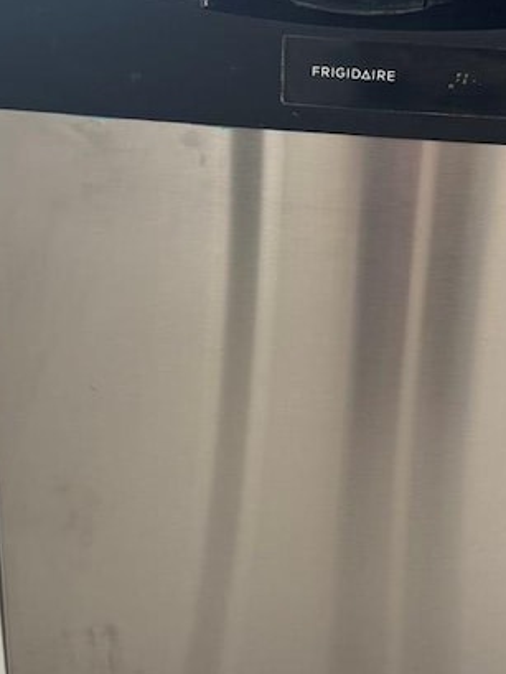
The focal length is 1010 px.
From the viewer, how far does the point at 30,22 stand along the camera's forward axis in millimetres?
787

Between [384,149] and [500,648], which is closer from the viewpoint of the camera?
[384,149]

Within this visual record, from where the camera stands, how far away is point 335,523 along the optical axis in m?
0.90

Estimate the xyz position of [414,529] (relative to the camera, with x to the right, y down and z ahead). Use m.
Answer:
(0.14, 0.17, 0.89)

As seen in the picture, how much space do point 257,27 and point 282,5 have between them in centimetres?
2

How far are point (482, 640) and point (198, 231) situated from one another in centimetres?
45

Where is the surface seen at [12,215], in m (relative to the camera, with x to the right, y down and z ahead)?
(-0.19, -0.10, 0.84)

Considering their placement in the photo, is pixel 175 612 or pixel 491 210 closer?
pixel 491 210

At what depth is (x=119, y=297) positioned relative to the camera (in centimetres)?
85

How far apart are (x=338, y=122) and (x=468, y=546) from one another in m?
0.39

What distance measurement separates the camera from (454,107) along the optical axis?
2.49 feet

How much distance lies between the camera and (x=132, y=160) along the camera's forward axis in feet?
2.65

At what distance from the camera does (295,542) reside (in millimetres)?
909

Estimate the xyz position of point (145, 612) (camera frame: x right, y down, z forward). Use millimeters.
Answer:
(-98, 256, 962)

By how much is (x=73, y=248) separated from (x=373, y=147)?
0.85 feet

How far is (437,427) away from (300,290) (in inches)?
6.6

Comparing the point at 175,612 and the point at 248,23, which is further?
the point at 175,612

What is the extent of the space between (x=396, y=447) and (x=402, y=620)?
0.18m

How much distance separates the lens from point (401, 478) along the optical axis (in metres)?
0.87

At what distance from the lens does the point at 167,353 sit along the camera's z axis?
0.86m

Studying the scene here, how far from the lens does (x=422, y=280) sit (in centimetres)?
80
